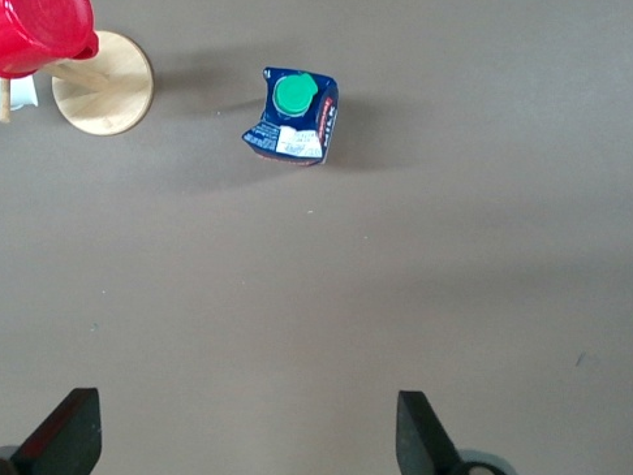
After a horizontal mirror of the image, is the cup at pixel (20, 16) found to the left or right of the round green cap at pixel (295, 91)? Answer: right
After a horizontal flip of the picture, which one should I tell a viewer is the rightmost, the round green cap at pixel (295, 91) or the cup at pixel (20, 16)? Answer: the cup
